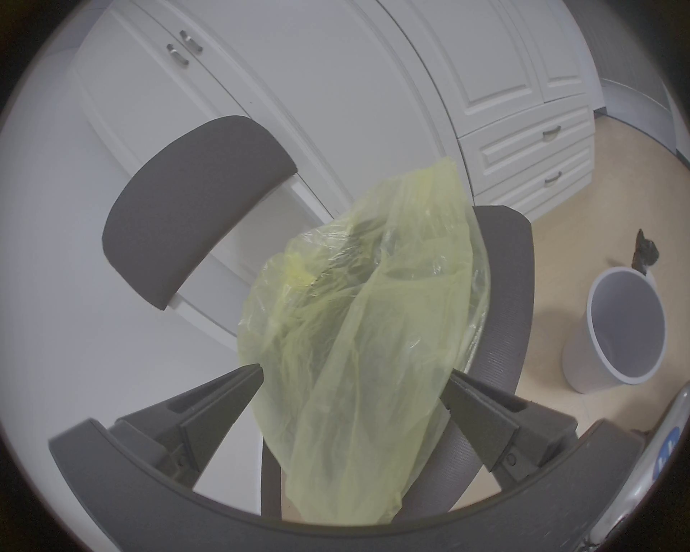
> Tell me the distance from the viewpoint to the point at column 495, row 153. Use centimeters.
Close to 37.8 centimeters.
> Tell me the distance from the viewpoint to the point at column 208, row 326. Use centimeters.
Close to 28.8 centimeters.
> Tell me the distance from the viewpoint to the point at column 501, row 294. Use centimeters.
Close to 12.9 centimeters.
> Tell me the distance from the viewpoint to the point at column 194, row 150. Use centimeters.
Close to 23.2 centimeters.
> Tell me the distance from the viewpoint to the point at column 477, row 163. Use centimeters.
Close to 40.3 centimeters.
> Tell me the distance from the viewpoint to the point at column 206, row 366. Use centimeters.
Close to 54.0 centimeters.
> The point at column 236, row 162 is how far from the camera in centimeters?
The depth is 27.7 centimeters.
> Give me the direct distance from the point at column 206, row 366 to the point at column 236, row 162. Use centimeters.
66.9 centimeters
